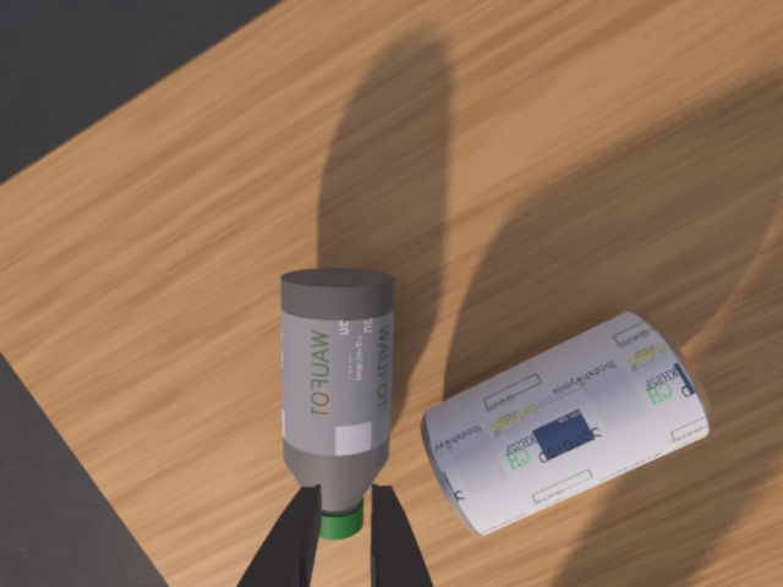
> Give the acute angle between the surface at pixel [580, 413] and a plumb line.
63°
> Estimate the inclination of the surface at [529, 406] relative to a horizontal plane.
48°
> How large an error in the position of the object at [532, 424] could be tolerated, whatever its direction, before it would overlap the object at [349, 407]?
1.5 centimeters
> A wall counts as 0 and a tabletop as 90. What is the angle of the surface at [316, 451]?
78°
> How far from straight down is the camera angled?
12°
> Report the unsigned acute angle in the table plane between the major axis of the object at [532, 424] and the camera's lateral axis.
29°
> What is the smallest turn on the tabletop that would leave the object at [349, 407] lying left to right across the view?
88°
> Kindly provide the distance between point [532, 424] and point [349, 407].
8.3 centimeters
